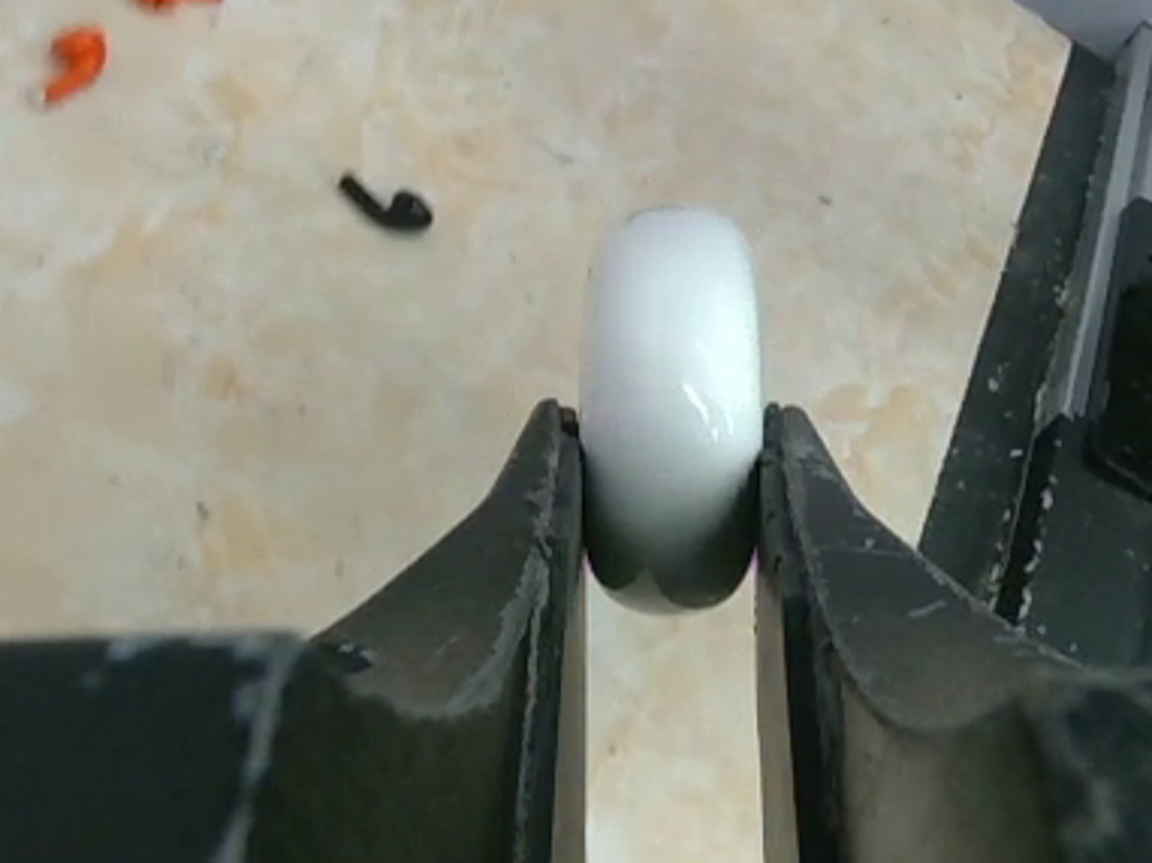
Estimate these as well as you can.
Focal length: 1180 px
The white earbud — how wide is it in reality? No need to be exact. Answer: about 0.02 m
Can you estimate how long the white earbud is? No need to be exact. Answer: about 0.04 m
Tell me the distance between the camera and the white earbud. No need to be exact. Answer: about 0.12 m
